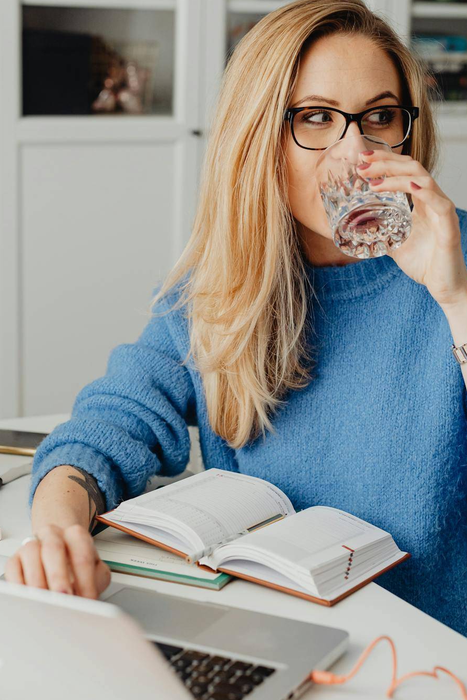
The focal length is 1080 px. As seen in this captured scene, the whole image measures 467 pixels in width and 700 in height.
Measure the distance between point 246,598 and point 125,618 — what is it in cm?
38

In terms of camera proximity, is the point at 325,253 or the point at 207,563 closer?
the point at 207,563

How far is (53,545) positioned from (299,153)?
60cm

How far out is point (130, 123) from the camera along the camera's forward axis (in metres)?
3.11

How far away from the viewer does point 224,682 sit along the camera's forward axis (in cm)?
85

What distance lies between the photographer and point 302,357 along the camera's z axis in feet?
4.64

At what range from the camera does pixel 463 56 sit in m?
3.51

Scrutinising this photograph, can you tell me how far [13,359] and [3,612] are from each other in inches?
94.9

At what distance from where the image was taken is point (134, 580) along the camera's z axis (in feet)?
3.58

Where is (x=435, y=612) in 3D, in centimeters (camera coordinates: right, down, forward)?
(24, 32, 130)

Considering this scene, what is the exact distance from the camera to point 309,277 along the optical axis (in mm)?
1450

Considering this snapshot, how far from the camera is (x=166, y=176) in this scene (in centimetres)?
319

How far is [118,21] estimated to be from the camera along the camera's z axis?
3178 millimetres

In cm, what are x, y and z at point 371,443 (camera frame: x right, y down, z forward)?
(17, 12, 134)

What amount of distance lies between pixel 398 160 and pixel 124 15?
7.20 ft

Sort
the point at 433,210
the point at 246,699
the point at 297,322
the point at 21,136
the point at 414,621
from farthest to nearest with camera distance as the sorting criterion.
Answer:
the point at 21,136
the point at 297,322
the point at 433,210
the point at 414,621
the point at 246,699

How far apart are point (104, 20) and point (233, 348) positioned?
2047mm

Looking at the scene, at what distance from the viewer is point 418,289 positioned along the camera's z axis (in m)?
1.37

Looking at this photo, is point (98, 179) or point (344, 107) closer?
point (344, 107)

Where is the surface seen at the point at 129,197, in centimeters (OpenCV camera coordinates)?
(-30, -44, 315)

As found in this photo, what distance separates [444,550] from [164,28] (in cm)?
226

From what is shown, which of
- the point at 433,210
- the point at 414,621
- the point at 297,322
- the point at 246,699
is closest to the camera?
the point at 246,699

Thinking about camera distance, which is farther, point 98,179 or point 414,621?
point 98,179
